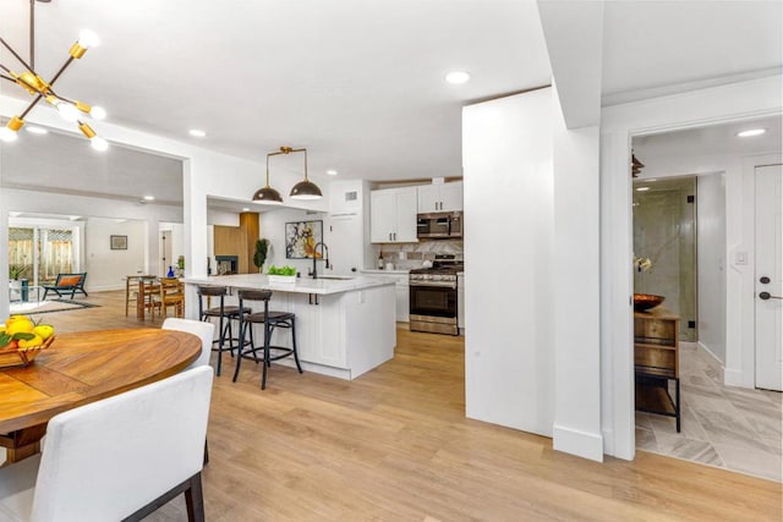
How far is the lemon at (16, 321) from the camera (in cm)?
157.5
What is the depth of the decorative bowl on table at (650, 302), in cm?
274.3
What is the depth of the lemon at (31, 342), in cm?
155.8
